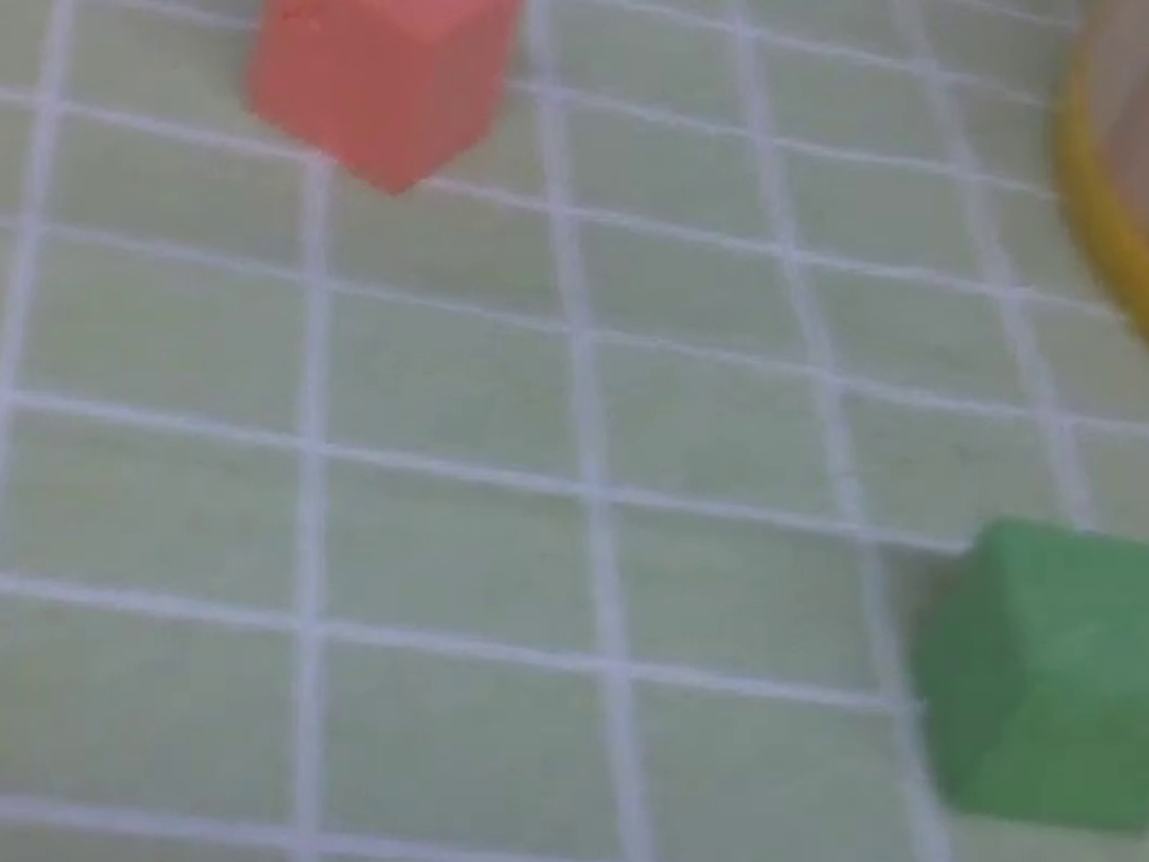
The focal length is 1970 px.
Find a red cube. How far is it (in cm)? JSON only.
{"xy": [375, 77], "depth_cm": 36.0}
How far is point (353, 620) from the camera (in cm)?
30.1
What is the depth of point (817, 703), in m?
0.32
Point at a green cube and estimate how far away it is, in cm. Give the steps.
Location: (1075, 679)
Endpoints: (1053, 824), (1101, 537)
Apparent span = √((1101 − 1053)² + (824 − 537)²) = 291 px
True span ≈ 4.6 cm
Distance = focal length × true span ÷ apparent span = 1970 × 4.6 ÷ 291 = 31.1 cm
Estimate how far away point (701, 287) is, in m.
0.39
